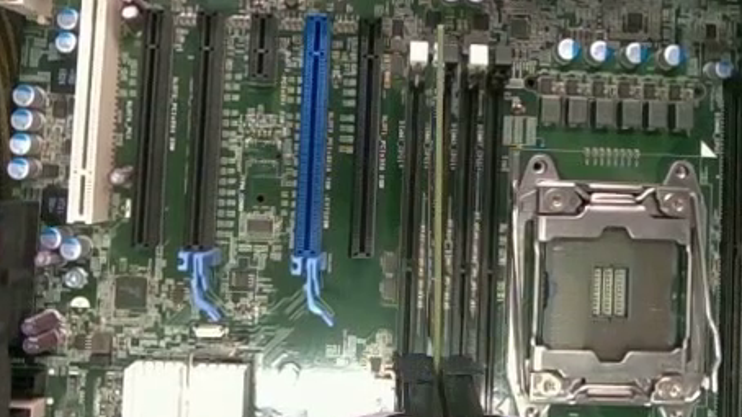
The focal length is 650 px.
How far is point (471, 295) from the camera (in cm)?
24.3
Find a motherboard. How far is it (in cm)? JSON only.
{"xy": [327, 151], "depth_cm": 24.5}
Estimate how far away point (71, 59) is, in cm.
24.3
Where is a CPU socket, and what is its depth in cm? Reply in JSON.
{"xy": [610, 316], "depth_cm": 24.3}
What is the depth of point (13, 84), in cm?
24.2
